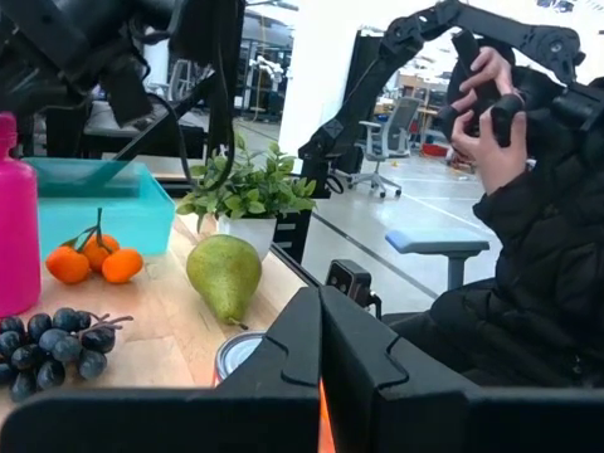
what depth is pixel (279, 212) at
That's 52.3cm.

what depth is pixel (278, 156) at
That's 51.9cm.

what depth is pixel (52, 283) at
That's 41.6cm.

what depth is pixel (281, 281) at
That's 51.3cm.

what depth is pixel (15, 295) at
That's 35.0cm.

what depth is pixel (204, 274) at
That's 40.7cm.

